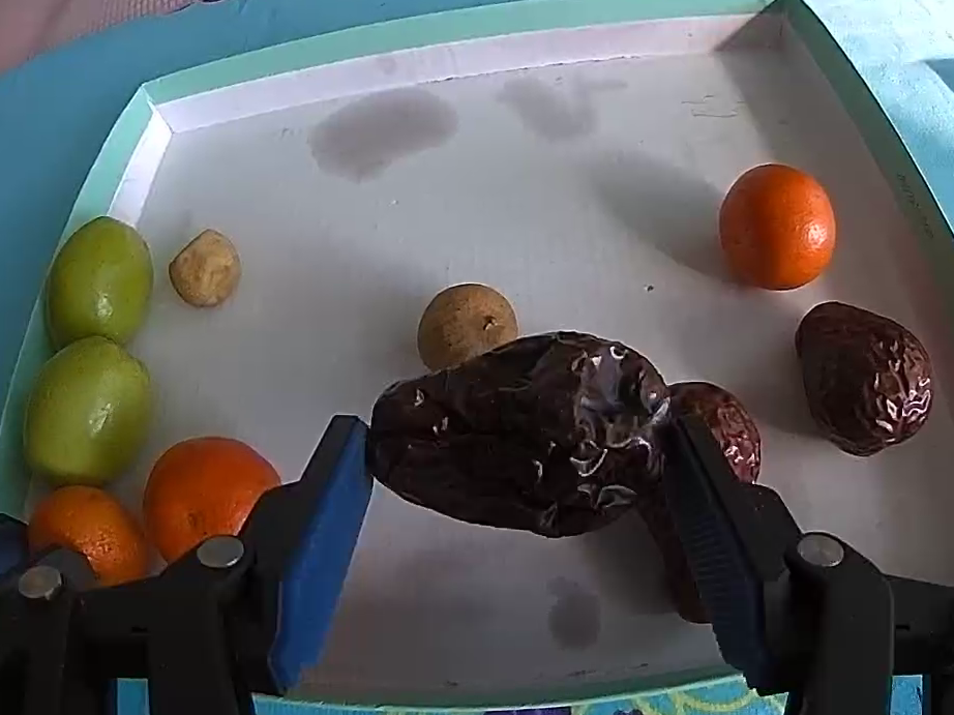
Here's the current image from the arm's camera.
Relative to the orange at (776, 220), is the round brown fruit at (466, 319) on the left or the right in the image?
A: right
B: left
B: left
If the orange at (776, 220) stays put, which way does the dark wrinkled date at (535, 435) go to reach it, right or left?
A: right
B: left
A: right
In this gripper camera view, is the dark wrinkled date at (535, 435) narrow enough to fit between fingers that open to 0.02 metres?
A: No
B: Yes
A: No
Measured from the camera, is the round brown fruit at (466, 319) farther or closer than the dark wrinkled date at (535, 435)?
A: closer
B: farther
B: farther
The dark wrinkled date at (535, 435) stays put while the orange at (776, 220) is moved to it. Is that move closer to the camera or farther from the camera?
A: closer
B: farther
A: closer
